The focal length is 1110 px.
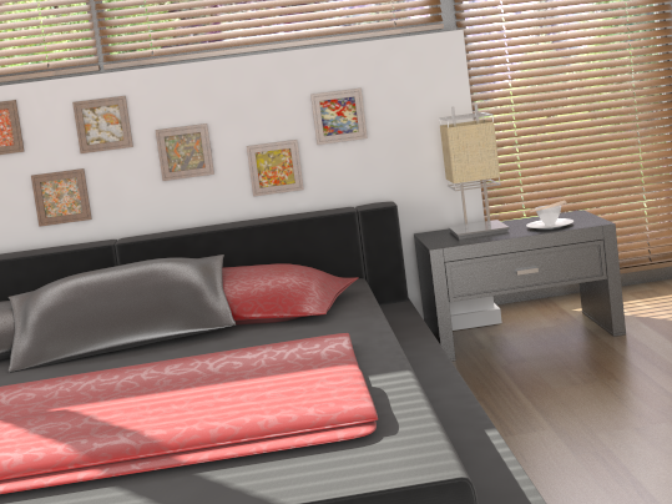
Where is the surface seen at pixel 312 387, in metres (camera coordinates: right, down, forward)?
(-0.06, 0.33, 2.75)

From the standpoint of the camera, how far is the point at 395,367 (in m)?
3.00

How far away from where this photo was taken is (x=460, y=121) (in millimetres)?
4382

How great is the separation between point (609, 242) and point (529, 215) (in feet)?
2.38

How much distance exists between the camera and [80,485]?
96.4 inches

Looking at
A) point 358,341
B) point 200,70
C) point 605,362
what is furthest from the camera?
point 200,70

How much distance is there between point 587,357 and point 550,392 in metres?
0.38

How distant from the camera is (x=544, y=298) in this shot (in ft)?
15.8

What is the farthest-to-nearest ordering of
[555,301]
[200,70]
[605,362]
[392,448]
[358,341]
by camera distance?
[555,301]
[200,70]
[605,362]
[358,341]
[392,448]

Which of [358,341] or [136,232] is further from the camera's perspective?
[136,232]

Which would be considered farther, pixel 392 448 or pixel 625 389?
pixel 625 389

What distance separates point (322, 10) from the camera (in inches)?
181

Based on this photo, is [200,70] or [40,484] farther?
[200,70]

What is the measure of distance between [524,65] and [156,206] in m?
1.65

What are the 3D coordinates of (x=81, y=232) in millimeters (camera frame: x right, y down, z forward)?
(-986, -77, 4346)

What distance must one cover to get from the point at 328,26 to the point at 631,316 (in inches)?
67.7

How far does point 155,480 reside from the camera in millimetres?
2416

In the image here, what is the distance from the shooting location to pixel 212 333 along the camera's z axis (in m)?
3.67

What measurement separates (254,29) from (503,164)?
47.7 inches

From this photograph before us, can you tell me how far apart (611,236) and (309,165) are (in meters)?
1.20

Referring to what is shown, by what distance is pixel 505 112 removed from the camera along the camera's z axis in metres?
4.66

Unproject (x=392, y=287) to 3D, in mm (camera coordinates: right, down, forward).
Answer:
(218, 136, 4281)

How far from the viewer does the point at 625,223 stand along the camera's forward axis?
4.79 meters
